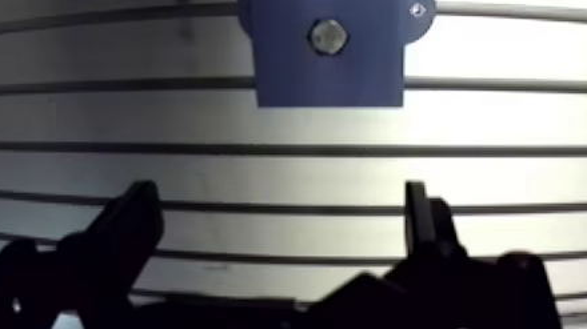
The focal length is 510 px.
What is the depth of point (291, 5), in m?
0.234
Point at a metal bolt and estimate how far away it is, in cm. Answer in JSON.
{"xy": [327, 35], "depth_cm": 24.1}
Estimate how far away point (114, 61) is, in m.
0.317
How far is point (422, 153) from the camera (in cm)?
35.5
